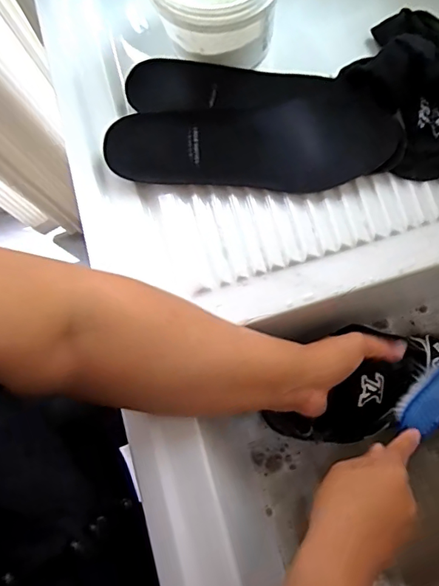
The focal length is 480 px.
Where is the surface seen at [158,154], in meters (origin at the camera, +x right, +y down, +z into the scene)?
(-0.053, -0.128, 0.448)

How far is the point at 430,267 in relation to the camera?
1.421 ft

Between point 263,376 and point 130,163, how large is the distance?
8.93 inches

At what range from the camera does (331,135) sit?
436 millimetres

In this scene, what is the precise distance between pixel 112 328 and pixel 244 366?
0.355ft

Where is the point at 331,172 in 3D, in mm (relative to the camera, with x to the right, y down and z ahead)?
(108, -114, 439)

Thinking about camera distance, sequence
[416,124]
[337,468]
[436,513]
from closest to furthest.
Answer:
[337,468] < [416,124] < [436,513]

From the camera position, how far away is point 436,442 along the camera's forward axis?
1.706 feet

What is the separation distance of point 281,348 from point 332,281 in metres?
0.083

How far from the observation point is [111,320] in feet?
1.079

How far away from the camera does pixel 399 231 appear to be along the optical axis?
1.435 ft

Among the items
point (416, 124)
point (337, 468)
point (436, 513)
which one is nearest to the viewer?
point (337, 468)

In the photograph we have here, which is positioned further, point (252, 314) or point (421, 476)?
point (421, 476)

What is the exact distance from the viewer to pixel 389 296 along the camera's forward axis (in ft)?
1.587

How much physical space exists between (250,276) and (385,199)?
5.93 inches

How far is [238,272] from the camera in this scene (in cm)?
44.0

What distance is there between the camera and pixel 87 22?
643 mm

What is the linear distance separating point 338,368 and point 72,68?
23.38 inches

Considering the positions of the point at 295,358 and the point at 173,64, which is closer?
the point at 295,358

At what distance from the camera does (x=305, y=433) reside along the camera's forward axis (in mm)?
484

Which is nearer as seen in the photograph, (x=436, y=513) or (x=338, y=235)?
(x=338, y=235)

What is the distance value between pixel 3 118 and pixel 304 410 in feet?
2.470

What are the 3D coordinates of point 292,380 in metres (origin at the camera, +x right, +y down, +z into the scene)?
(0.065, 0.074, 0.408)
